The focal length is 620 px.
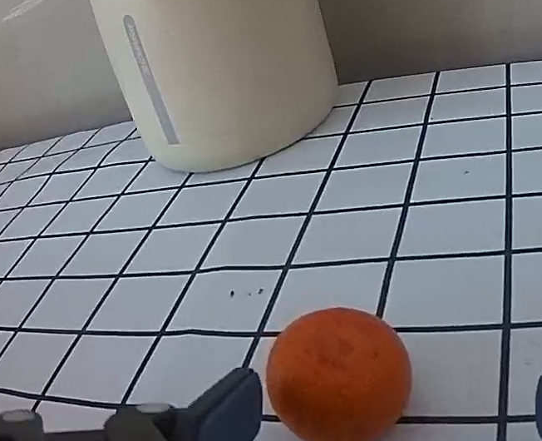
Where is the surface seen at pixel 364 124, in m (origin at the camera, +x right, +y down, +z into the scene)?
(0.054, -0.057, 0.361)

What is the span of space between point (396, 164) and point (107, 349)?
168 mm

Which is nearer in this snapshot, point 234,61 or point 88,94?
point 234,61

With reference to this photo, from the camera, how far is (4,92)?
58.2 cm

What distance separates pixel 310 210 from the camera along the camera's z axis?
301mm

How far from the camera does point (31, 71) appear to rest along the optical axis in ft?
1.82

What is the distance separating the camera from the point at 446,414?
0.18 m

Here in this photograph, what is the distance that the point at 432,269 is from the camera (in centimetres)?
23.7

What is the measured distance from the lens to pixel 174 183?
0.38 m

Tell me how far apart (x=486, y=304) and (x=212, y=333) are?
0.11 meters

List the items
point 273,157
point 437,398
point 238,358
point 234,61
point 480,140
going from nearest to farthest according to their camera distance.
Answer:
1. point 437,398
2. point 238,358
3. point 480,140
4. point 234,61
5. point 273,157

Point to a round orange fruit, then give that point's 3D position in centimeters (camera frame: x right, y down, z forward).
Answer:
(339,387), at (1.8, 4.5, 16.4)

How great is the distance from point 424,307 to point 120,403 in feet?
0.40

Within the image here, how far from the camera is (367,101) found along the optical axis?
0.39 m

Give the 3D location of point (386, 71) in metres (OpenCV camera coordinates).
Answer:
(0.082, -0.108, 0.437)

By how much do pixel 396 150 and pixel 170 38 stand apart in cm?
13.6

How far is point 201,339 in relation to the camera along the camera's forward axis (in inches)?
9.77

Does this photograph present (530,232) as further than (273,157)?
No
